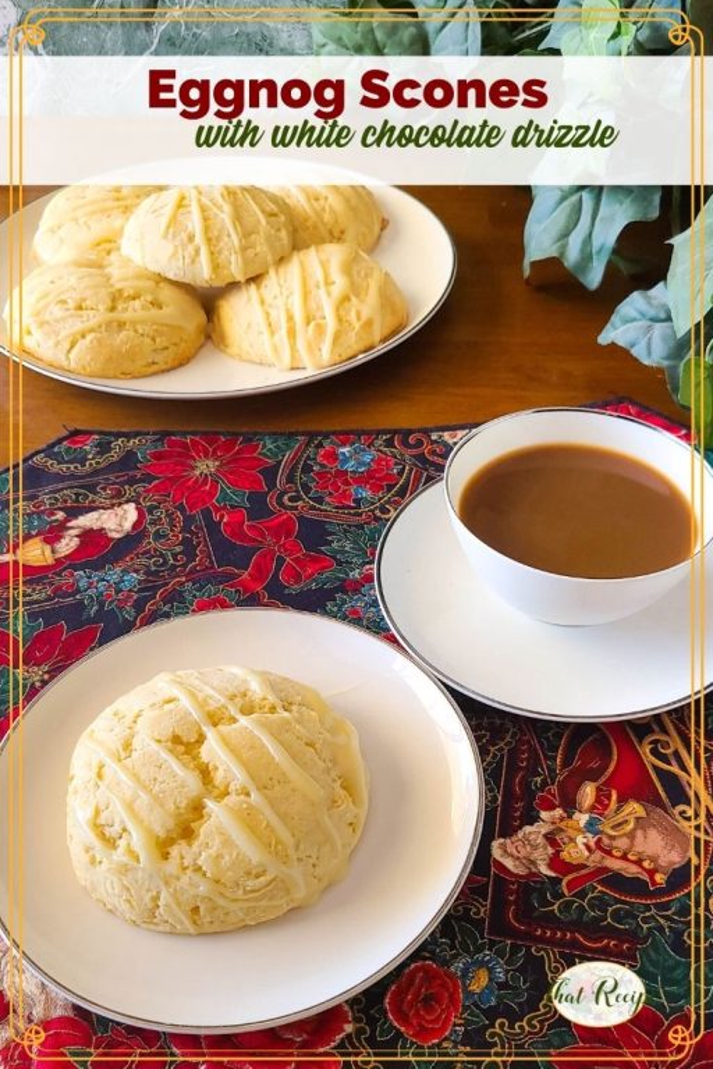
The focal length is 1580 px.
width of the glazed scone at pixel column 215, row 801, in inches? Roughly is fine. Answer in a sentence.
Answer: To grasp the glazed scone at pixel column 215, row 801, the gripper must open about 4 inches.
Can you measure the glazed scone at pixel column 215, row 801 to the green plant leaf at pixel column 584, row 224, in inches? Roughly is fine. Answer in a sentence.
Answer: From the glazed scone at pixel column 215, row 801 to the green plant leaf at pixel column 584, row 224 it is 15 inches.
Which is nearer in depth, the green plant leaf at pixel column 584, row 224 or the glazed scone at pixel column 215, row 801? Answer in a sentence.
Answer: Comparing how far the green plant leaf at pixel column 584, row 224 and the glazed scone at pixel column 215, row 801 are from the camera, the nearer is the glazed scone.
